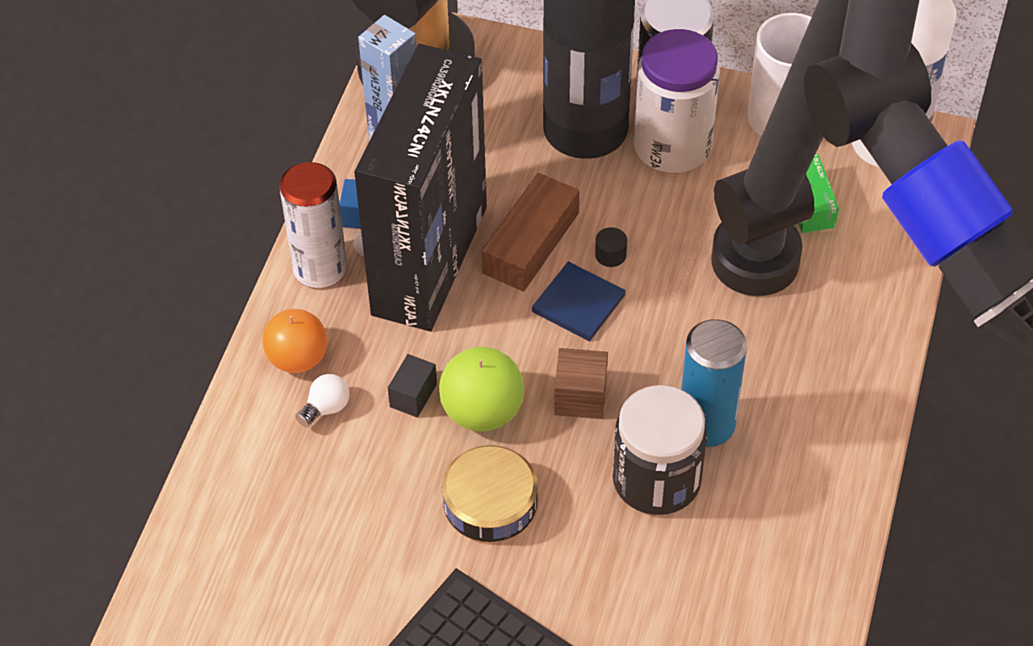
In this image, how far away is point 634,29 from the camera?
2.501 meters

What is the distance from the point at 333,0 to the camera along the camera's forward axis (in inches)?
134.88

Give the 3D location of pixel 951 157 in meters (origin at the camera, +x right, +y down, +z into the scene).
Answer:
(0.318, -0.121, 1.476)

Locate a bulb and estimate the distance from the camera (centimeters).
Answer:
(324, 399), 184.8 centimeters

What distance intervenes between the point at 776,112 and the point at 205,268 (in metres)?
1.529

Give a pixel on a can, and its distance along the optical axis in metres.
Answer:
(490,493), 1.781 metres

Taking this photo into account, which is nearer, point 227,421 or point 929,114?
point 227,421

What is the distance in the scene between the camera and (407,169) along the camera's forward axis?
69.53 inches

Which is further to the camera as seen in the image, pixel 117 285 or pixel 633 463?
pixel 117 285

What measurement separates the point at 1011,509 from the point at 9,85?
1.733m

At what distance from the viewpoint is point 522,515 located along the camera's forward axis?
5.816ft

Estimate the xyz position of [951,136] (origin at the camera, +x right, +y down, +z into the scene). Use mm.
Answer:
(447, -192, 2068)

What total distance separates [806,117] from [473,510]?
1.464 ft

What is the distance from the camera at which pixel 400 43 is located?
190.8 cm

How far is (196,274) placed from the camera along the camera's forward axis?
3.084 m

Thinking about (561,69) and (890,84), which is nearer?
(890,84)

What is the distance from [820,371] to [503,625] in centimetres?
40.5

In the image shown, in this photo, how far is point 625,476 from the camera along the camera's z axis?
1.777 meters

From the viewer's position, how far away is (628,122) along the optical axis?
206.3cm
